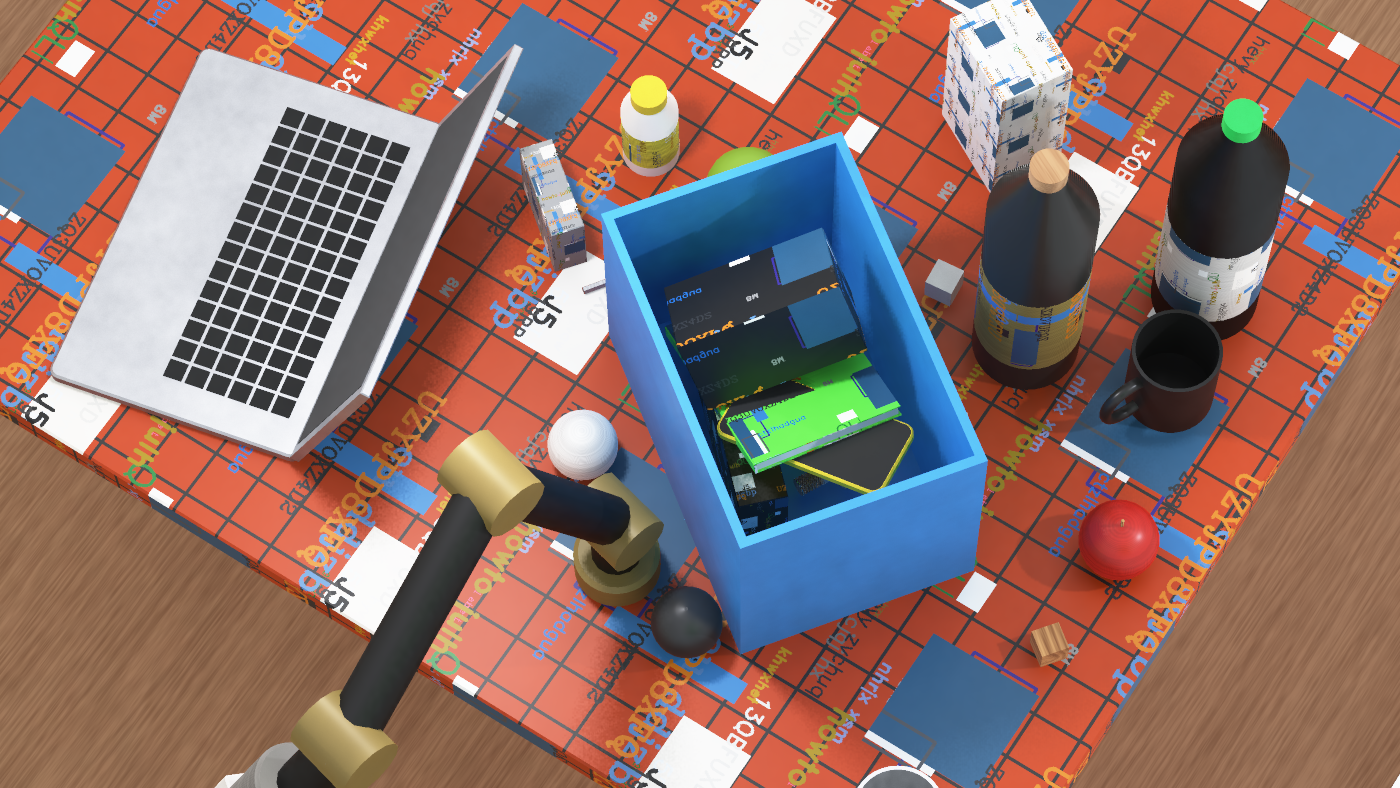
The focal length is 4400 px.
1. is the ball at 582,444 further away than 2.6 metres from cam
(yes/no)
Yes.
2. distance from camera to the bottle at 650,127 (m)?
The image puts the bottle at 650,127 at a depth of 3.59 metres.
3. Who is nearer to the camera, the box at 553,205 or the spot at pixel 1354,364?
Between the box at 553,205 and the spot at pixel 1354,364, the one closer to the camera is the box at 553,205.
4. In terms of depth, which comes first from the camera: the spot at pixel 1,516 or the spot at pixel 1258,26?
Between the spot at pixel 1,516 and the spot at pixel 1258,26, the one more in the foreground is the spot at pixel 1258,26.
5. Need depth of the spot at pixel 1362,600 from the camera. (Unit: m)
The estimated depth of the spot at pixel 1362,600 from the camera is 4.30 metres.
